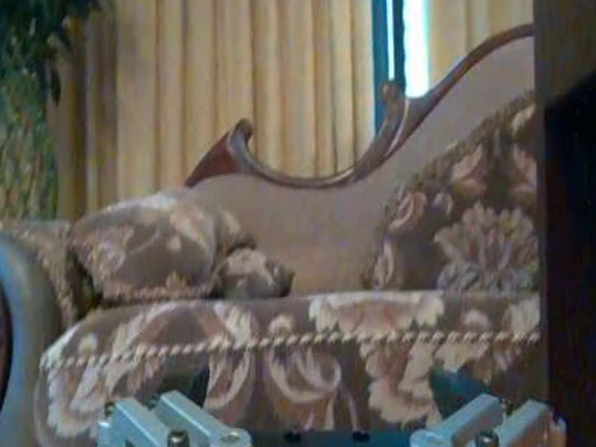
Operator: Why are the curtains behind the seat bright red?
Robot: The curtains aren't bright red; they are a yellowish cream colour.
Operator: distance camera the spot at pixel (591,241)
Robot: Close to 0.42 m.
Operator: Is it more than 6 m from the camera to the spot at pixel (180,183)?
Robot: nope
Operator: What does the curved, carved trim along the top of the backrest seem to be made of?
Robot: Dark polished wood
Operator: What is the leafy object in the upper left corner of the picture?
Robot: A green plant
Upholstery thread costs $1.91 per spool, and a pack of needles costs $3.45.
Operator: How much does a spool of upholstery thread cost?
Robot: A spool of upholstery thread costs $1.91.
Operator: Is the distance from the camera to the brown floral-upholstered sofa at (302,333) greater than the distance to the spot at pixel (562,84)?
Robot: yep
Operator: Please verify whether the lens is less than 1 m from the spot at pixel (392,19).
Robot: nope
